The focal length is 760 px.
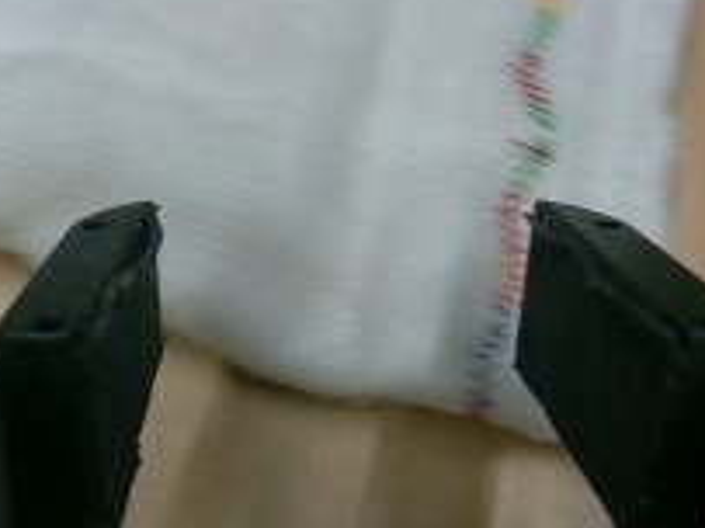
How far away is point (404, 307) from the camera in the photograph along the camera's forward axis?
0.130m

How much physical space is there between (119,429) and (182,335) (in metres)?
0.045

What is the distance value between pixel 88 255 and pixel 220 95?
0.066m

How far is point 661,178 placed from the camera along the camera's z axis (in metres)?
0.147

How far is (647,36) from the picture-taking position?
0.162m

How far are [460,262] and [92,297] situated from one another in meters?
0.074

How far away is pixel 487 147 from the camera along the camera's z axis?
0.146 meters

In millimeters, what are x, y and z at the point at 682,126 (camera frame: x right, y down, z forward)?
(64, -27, 153)

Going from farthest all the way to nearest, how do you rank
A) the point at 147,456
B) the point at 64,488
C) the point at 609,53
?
the point at 609,53 → the point at 147,456 → the point at 64,488

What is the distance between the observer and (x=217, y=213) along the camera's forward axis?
0.438ft

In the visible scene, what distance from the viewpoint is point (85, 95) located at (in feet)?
0.458

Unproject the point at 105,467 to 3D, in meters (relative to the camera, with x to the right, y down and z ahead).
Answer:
(-0.025, 0.021, 0.074)

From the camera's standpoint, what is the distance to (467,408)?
0.123 metres

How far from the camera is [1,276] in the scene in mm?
125

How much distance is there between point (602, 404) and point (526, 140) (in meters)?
0.073

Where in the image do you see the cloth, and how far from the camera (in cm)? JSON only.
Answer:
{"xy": [130, 57], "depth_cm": 14.5}

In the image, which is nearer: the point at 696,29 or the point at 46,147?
the point at 46,147
